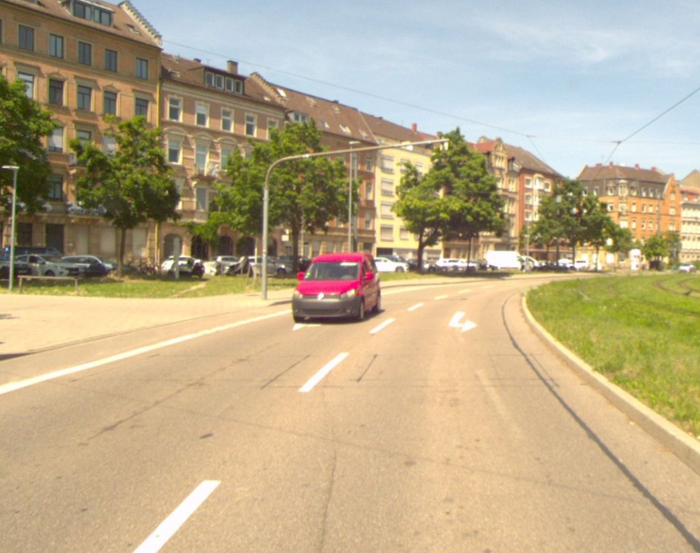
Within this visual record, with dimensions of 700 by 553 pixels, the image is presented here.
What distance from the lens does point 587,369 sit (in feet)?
27.2

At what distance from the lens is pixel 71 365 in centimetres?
1069

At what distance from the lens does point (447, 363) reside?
389 inches

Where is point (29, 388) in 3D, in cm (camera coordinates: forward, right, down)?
(878, -425, 150)

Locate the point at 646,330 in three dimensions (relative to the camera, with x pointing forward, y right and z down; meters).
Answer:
(12.33, 6.33, 1.14)

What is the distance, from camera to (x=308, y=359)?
34.8 feet

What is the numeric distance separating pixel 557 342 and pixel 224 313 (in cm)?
1151

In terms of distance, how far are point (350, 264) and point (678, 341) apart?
27.6 ft

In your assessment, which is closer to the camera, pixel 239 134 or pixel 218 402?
pixel 218 402

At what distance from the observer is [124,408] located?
7.46 m

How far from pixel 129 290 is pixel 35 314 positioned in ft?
31.2

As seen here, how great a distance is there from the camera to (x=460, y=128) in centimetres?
5191

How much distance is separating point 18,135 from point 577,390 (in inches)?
1158

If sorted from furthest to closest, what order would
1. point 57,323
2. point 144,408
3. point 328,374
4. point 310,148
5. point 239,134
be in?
point 239,134 > point 310,148 > point 57,323 > point 328,374 > point 144,408

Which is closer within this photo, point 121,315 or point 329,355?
point 329,355

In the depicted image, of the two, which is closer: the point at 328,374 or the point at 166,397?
the point at 166,397

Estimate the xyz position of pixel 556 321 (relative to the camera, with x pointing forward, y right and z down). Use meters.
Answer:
(13.74, 4.87, 1.05)

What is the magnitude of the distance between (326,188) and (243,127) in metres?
21.2

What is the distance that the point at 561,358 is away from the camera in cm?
936

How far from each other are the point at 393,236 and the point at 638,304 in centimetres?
5333

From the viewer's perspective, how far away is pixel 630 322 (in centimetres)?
1384

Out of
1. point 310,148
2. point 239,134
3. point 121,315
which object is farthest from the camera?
point 239,134

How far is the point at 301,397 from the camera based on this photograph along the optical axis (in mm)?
7671
